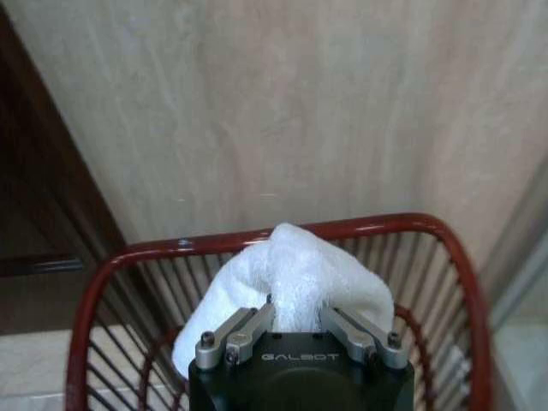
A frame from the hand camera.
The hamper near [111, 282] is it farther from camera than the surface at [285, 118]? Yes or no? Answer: yes
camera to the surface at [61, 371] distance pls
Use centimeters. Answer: 66.8 cm
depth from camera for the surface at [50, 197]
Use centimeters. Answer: 28.0 cm
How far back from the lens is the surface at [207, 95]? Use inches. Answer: 9.4 in
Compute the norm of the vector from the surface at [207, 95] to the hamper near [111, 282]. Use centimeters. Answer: 21.6 cm
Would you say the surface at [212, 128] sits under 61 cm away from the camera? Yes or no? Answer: yes
